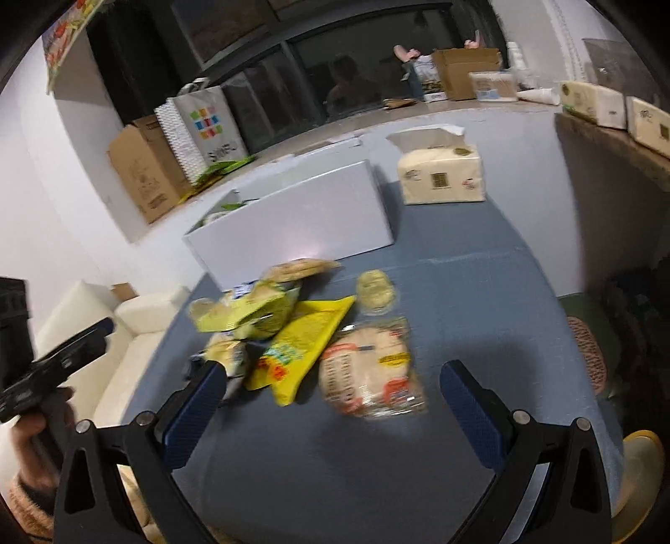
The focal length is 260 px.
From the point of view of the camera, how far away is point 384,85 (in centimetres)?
75.9

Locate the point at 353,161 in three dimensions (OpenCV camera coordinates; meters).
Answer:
(0.044, -0.242, 0.444)

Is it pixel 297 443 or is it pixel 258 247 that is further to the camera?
pixel 258 247

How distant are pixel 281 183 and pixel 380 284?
1.122ft

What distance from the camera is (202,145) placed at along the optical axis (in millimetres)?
777

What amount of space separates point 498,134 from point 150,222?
3.914 ft

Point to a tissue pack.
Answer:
(440, 176)

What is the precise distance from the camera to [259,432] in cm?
20.3

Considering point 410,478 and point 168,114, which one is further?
point 168,114

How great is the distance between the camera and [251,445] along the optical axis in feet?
0.64

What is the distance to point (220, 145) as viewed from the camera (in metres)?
0.87

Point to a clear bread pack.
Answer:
(369, 373)

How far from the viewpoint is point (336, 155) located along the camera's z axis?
1.445 feet

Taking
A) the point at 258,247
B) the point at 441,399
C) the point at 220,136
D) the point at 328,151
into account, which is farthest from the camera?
the point at 220,136

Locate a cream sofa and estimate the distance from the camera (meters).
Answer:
[126,335], 1.030 meters

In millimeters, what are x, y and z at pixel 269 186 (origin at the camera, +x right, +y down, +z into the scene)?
(-124, -210, 487)

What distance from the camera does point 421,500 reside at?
12.0cm

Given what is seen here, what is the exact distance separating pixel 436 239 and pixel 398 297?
0.11 metres

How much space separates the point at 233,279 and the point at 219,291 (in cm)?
5.7

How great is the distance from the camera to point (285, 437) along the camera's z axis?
0.635ft
